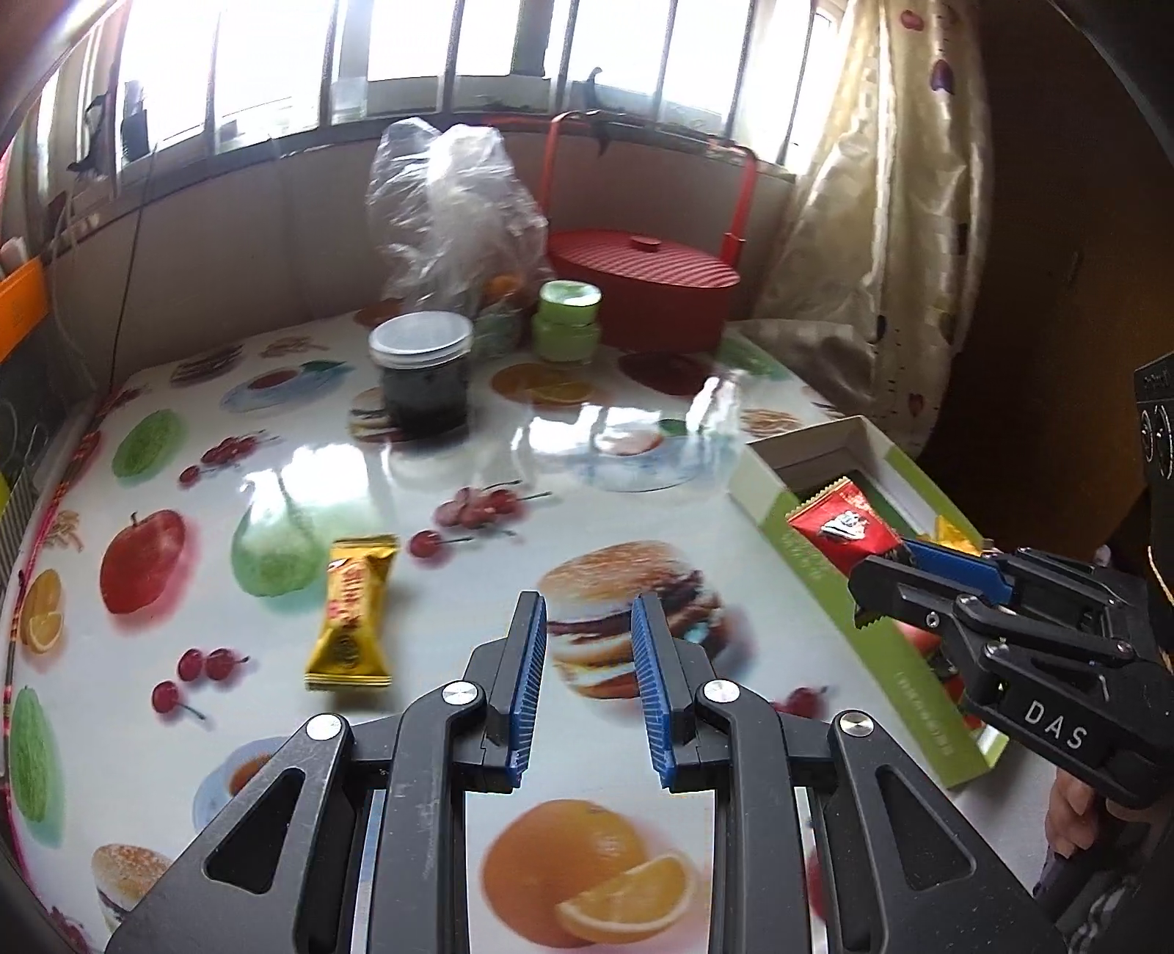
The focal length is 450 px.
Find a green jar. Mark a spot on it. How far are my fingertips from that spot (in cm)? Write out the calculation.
Where the fingertips would meet: pixel (582, 610), depth ≈ 13.1 cm
Green jar: pixel (569, 320), depth ≈ 34.4 cm
Forward = object depth - fingertip depth = 34.4 - 13.1 = 21.3 cm
Right of the fingertips ≈ -1.1 cm
Down from the fingertips ≈ -17.3 cm
Straight-line distance = sqrt(forward^2 + right^2 + down^2) = sqrt(21.3^2 + (-1.1)^2 + (-17.3)^2) = 27.5 cm
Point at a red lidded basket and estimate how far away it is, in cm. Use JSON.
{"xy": [646, 278], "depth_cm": 37.0}
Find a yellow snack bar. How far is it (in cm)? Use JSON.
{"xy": [354, 613], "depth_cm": 17.3}
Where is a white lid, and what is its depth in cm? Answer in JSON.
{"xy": [422, 334], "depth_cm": 27.5}
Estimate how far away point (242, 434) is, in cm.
27.0
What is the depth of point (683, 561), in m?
0.241
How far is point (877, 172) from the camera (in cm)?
47.1
